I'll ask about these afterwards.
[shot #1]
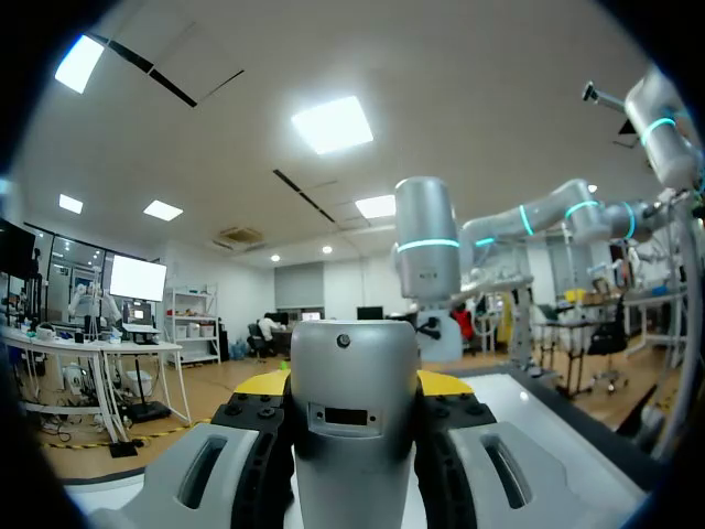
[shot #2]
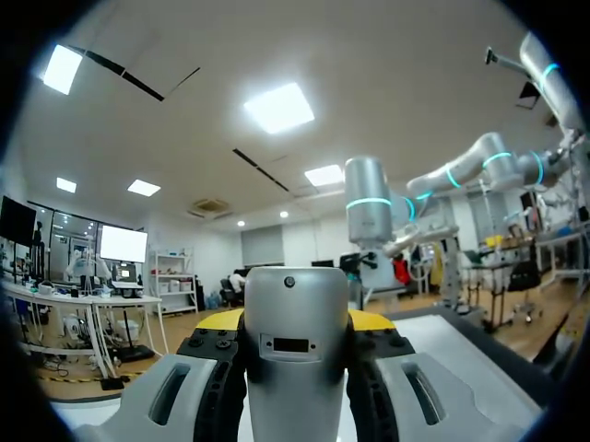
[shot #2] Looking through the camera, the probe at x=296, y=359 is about 0.07 meters away.
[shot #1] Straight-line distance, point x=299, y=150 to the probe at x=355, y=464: 2.54 meters.
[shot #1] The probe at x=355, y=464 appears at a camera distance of 0.06 meters.
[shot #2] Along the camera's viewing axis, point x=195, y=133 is 1.98 meters out.
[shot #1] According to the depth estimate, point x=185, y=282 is 3.87 meters from the camera.
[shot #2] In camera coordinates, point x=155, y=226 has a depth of 3.90 meters.
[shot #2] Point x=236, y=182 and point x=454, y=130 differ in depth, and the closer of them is point x=454, y=130.
